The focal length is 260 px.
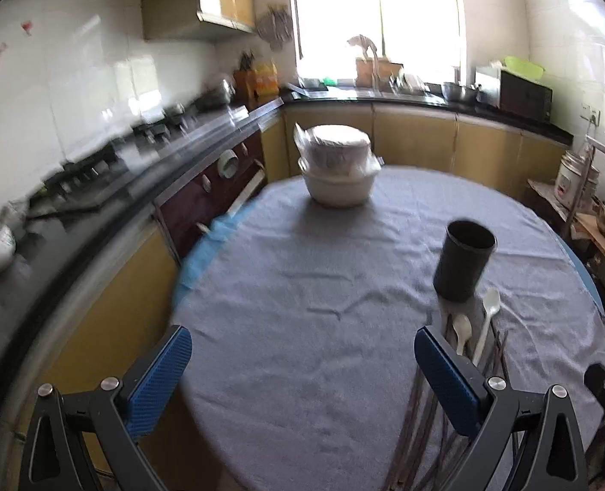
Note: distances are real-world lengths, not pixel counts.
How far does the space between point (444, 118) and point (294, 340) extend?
121.8cm

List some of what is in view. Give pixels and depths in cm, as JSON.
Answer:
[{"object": "holder", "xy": [465, 266], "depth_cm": 31.0}]

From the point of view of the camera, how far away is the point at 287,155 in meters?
1.267

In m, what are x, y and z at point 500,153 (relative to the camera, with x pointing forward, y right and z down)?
(1.027, 1.032, -0.489)

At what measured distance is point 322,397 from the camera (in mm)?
263

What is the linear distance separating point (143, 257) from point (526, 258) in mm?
726

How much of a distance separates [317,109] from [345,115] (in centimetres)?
13.5

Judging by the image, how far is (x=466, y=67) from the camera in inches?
47.67

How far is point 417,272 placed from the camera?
408 mm

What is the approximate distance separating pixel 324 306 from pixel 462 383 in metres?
0.309

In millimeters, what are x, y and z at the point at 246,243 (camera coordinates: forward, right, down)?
(503, -108, -3)

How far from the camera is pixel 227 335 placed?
34.0 centimetres

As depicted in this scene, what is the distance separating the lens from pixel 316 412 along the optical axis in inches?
9.77

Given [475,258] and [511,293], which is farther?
[511,293]

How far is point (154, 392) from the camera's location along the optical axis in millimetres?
70

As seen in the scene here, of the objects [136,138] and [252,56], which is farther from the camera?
[252,56]

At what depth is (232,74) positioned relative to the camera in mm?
1409

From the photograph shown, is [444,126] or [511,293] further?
[444,126]
